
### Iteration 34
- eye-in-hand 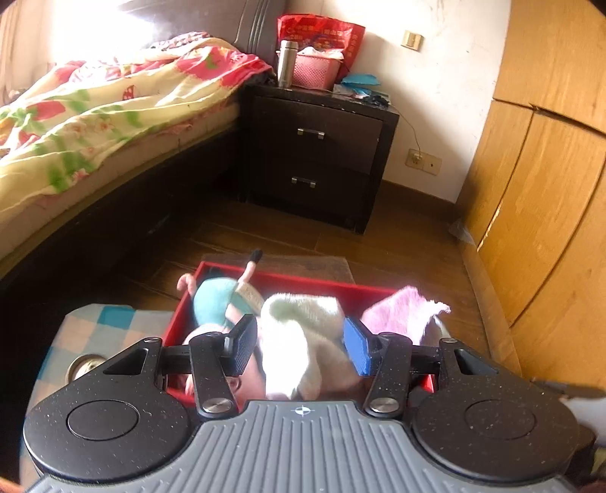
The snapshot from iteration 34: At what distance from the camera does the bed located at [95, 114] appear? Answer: About 40.3 cm.
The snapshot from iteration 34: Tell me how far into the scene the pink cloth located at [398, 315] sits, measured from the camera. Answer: About 31.7 cm.

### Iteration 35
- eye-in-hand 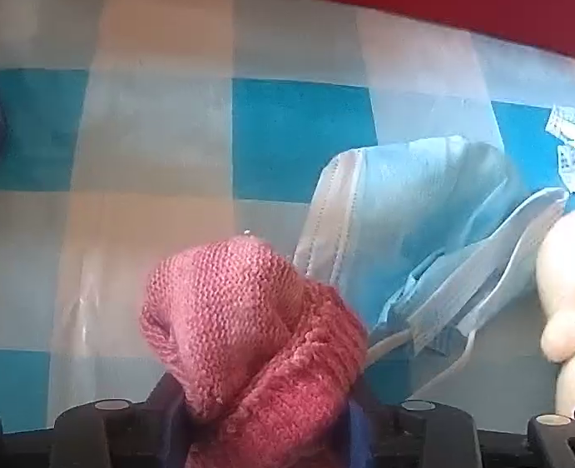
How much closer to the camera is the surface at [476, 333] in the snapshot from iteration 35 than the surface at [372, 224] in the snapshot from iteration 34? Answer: 97.6 cm.
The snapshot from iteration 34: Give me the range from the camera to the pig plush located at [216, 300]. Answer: About 28.7 cm.
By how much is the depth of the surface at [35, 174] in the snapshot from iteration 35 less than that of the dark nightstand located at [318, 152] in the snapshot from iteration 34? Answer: 72.2 cm.
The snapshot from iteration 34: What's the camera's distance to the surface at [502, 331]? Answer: About 64.5 cm.
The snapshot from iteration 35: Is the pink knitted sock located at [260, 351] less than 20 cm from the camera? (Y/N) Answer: Y.
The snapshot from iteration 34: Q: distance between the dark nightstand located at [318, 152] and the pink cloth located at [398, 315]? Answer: About 74.0 cm.
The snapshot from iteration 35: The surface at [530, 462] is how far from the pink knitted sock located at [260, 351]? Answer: About 5.6 cm.
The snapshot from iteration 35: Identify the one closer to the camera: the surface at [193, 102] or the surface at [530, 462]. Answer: The surface at [530, 462].
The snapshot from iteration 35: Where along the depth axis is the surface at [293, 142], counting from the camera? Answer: About 22.4 cm.
